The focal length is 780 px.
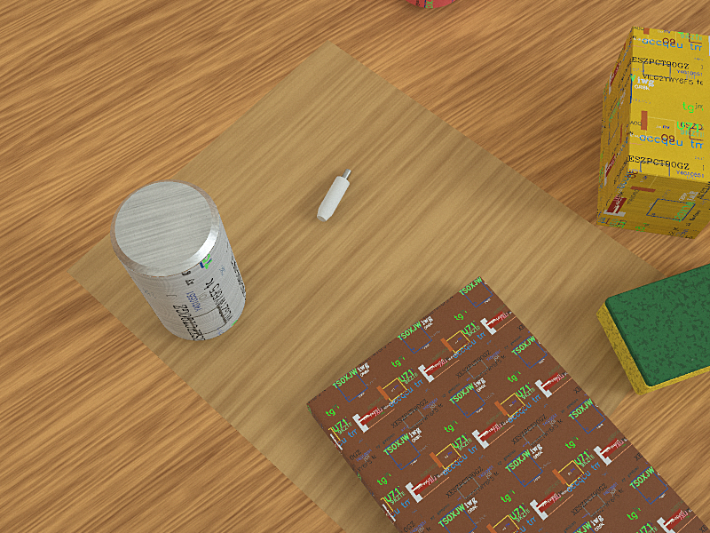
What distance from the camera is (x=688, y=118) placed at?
0.545 m

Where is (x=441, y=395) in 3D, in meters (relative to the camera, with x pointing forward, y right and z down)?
(0.524, 0.058, 0.087)

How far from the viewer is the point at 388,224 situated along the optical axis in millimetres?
601

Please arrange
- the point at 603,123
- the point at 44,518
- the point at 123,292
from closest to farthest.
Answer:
1. the point at 44,518
2. the point at 123,292
3. the point at 603,123

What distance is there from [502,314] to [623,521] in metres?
0.154

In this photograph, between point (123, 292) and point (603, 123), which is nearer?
point (123, 292)

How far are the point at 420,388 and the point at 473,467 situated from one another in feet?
0.203

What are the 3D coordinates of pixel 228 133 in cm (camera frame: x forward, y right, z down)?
(63.8, -10.4, -10.9)

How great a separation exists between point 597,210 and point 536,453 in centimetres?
20.3

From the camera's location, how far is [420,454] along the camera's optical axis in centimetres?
50.8

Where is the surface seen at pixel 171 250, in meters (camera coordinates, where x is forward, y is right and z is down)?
(0.458, -0.108, -0.009)

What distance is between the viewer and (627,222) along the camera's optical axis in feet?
1.928

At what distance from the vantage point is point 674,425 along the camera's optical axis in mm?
534

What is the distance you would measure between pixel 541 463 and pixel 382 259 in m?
0.186

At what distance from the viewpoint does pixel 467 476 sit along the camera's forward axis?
502mm

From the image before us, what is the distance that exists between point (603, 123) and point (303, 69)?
0.254 m

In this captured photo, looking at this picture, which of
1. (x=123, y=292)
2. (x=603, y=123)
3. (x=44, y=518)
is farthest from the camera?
(x=603, y=123)

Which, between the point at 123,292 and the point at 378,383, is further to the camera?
the point at 123,292

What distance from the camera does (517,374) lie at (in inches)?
20.86

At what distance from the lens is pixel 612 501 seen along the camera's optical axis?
19.47 inches

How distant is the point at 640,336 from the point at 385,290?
0.181m

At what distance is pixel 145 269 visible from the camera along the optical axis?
0.455m
